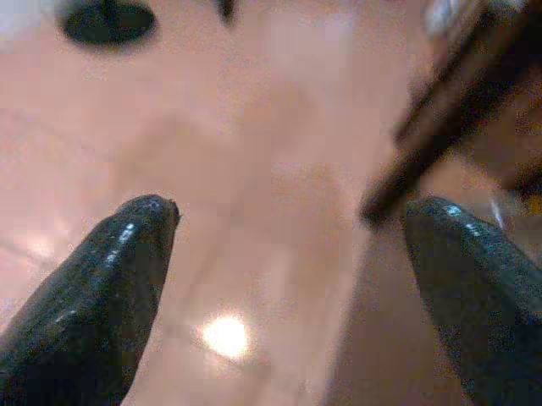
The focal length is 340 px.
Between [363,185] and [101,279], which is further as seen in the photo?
[363,185]

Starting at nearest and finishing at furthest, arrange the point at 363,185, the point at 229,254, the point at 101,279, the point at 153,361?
1. the point at 101,279
2. the point at 153,361
3. the point at 229,254
4. the point at 363,185

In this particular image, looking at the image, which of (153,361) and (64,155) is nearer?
(153,361)

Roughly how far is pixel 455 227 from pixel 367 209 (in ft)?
2.70

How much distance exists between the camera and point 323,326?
2.469 feet

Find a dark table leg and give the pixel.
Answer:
[432, 136]

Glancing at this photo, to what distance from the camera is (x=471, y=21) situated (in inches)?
32.41

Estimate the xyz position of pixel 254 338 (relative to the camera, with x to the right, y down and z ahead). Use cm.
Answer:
(-3.6, 29.4, 71.1)

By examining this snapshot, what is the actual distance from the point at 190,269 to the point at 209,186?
22.2 centimetres

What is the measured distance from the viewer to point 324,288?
80.0cm

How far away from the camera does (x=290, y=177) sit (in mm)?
933

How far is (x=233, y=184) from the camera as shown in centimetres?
89.6

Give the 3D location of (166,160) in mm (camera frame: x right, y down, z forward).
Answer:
(-278, -98, 906)

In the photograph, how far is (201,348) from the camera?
68.3cm

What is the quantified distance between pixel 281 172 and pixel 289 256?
240 millimetres

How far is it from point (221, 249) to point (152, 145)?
1.141ft

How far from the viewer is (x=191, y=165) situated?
908mm

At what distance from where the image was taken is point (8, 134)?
34.87 inches
